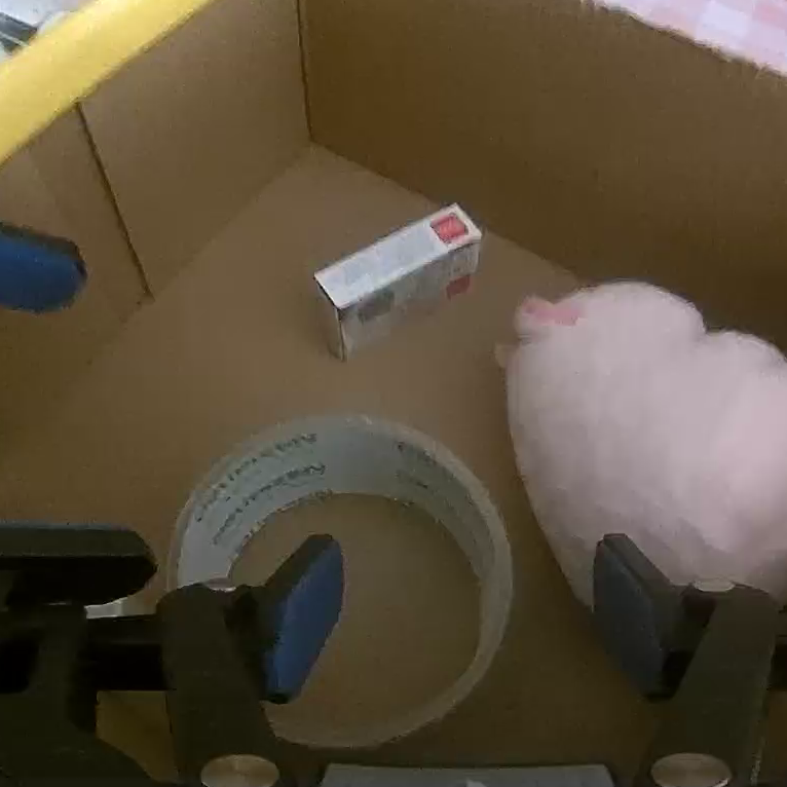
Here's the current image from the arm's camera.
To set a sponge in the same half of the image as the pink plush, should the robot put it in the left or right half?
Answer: Right
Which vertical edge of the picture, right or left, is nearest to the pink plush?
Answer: Right
